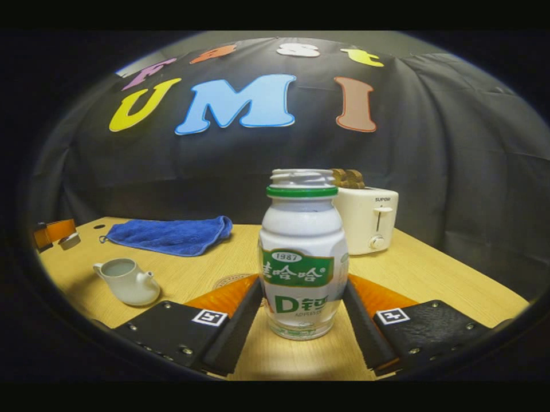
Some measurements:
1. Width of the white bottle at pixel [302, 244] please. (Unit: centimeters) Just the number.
5.4
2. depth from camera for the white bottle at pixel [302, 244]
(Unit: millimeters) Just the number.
99
